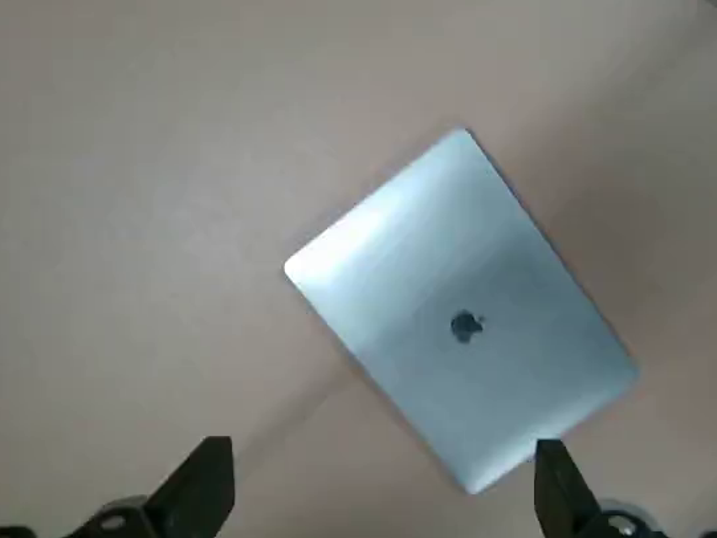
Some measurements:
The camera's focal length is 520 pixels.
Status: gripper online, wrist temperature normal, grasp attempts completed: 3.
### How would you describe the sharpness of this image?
The image is somewhat soft and lacks fine detail.

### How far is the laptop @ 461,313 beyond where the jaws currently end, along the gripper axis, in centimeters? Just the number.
34

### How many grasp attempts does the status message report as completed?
The status message reports 3 completed grasp attempts.

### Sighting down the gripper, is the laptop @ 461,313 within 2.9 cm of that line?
Nope.

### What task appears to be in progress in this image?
Possibly approaching an object to grasp it

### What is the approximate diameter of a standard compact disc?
About 12 centimetres

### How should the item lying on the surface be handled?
It should be gripped gently and kept level to avoid scratching, bending or dropping it.

